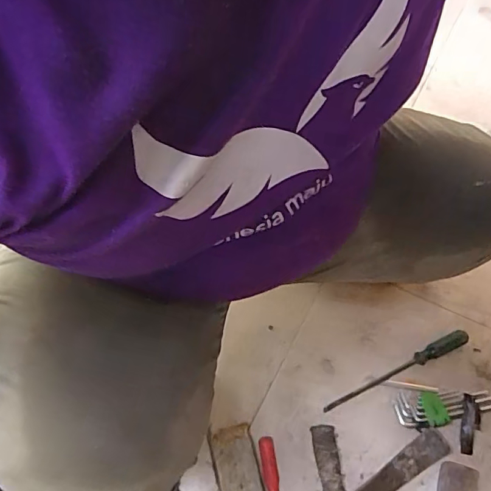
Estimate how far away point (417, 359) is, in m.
0.719
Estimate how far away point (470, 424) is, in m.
0.678
